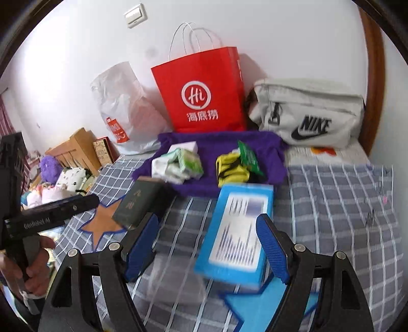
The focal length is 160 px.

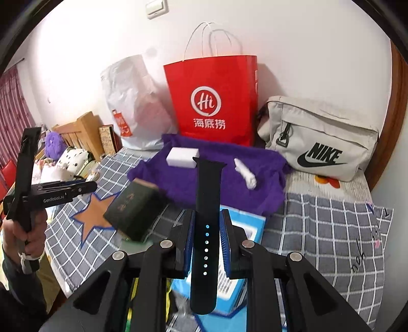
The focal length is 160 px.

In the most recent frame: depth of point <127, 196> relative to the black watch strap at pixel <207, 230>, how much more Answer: 0.187m
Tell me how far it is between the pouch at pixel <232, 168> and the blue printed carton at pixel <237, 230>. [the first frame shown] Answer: 0.156m
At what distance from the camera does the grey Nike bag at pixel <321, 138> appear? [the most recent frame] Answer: 0.290m
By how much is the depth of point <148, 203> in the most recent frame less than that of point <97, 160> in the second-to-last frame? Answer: 0.572m
